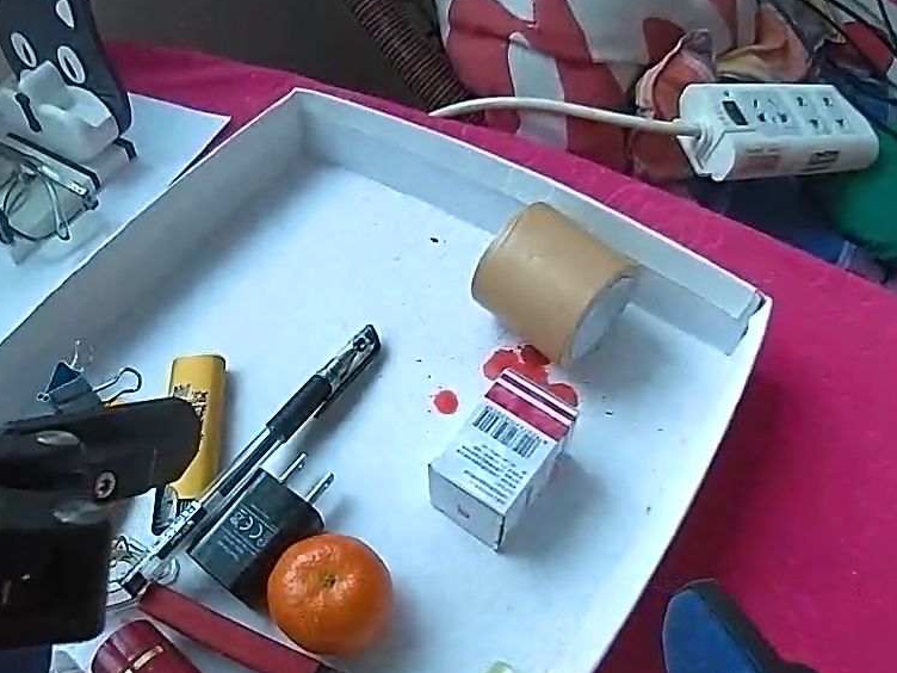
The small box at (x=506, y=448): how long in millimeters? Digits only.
55
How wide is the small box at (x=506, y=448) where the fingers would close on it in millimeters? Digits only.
34
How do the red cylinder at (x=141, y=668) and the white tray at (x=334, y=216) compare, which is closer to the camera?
red cylinder
